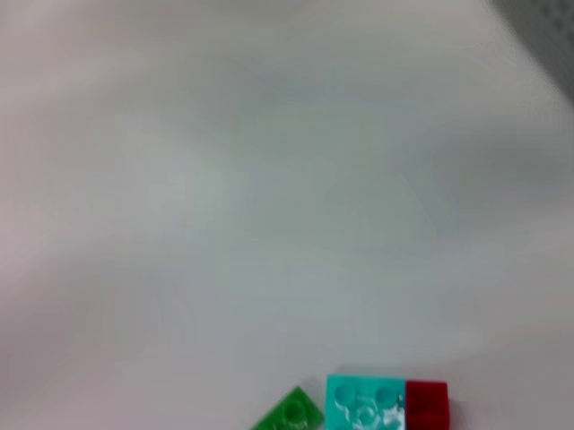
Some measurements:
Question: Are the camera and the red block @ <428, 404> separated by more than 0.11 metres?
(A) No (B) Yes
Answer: (B)

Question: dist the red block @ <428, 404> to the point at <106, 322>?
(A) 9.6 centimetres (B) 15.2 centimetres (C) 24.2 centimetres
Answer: (B)

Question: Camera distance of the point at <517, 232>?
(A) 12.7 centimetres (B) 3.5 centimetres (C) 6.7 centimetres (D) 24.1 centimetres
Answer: (D)

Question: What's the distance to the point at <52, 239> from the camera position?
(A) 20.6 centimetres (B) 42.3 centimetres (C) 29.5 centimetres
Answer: (C)

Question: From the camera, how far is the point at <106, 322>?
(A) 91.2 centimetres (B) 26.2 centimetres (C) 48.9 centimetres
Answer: (B)

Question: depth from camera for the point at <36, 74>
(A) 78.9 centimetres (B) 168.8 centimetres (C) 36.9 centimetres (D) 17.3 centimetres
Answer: (C)

